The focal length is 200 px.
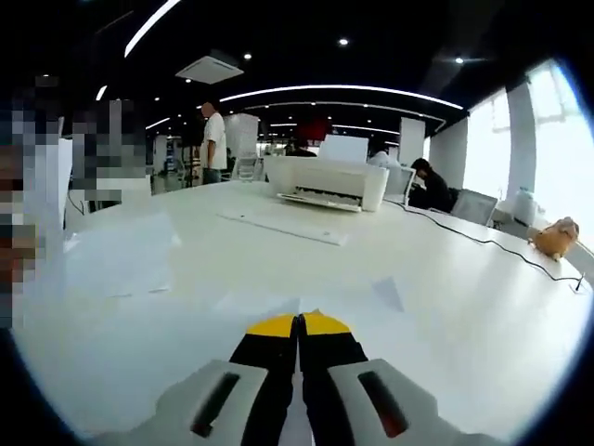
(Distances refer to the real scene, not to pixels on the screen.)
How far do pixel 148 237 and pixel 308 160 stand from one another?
0.505 m

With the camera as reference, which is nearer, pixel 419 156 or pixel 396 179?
pixel 396 179

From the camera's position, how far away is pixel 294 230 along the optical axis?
1.262 feet

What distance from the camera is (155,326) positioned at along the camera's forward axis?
12.5 cm

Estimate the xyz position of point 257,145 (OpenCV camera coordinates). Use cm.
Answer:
(-122.8, -248.2, 558.1)

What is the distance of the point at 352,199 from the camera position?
63.9 centimetres

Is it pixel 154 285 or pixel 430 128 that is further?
pixel 430 128

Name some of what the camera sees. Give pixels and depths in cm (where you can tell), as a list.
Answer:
- seated person [429, 184]: 186.7 cm
- desk [445, 307]: 17.2 cm
- white printer [325, 183]: 64.4 cm
- standing person [214, 141]
- black cable [481, 242]

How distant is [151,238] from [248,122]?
584.2cm

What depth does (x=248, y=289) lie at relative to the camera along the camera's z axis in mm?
204

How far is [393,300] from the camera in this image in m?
0.194

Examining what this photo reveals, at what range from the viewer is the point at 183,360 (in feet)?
0.338

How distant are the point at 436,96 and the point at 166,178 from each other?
6.602 m

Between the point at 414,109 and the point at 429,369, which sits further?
the point at 414,109

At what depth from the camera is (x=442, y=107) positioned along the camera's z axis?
2942mm

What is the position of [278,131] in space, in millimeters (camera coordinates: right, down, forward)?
(-570, -2907, 5506)

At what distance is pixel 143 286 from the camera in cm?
17.0

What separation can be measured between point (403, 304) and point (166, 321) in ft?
0.809
